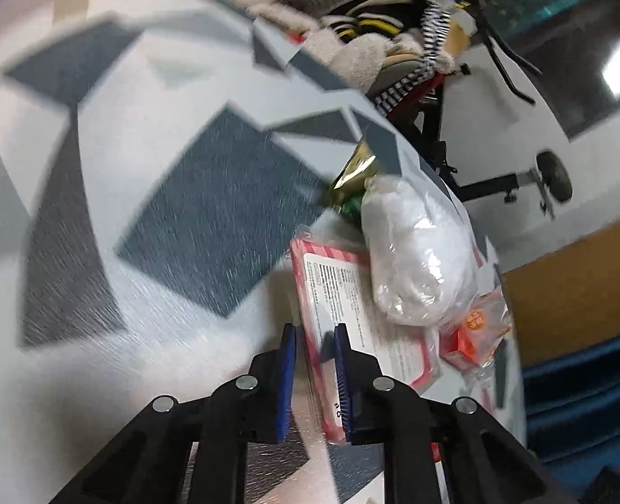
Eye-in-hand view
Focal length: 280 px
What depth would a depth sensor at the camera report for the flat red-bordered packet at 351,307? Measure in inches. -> roughly 6.1 inches
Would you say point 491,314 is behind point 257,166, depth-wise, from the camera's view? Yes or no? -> yes
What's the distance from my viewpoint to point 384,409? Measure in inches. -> roughly 2.7 inches
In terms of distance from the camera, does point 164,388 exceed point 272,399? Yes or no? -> yes
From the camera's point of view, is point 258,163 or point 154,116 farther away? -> point 258,163
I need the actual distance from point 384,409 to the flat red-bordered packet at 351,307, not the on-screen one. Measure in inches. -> roughly 3.5 inches
